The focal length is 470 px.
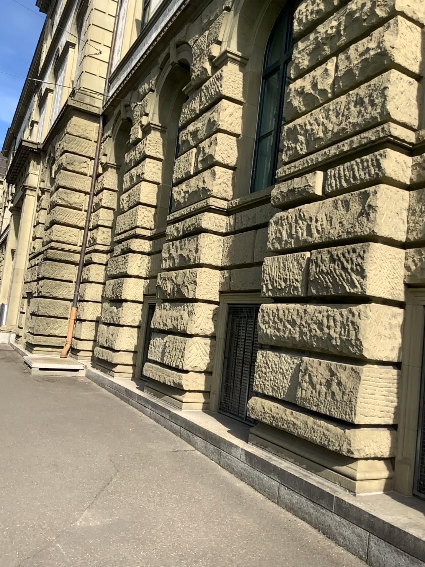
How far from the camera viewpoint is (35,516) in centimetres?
333

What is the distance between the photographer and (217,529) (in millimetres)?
3523

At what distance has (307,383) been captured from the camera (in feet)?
14.0

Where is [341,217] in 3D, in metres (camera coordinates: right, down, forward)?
(1.18, -0.55, 4.29)

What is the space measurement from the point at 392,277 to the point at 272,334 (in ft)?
4.76

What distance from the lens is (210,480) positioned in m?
4.42

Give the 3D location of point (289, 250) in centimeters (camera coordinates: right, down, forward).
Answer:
(80, -28, 482)

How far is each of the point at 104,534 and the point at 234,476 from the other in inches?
63.0

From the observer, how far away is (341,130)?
4555mm

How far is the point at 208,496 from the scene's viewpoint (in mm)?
4094

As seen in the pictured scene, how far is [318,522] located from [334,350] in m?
1.37

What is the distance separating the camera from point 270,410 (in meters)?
4.79

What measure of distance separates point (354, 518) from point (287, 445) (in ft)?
3.74

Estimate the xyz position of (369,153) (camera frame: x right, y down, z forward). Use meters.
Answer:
(1.42, -1.12, 4.24)

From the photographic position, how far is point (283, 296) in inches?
189

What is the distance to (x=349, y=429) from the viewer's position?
12.5ft

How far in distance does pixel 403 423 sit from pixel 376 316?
0.88 m
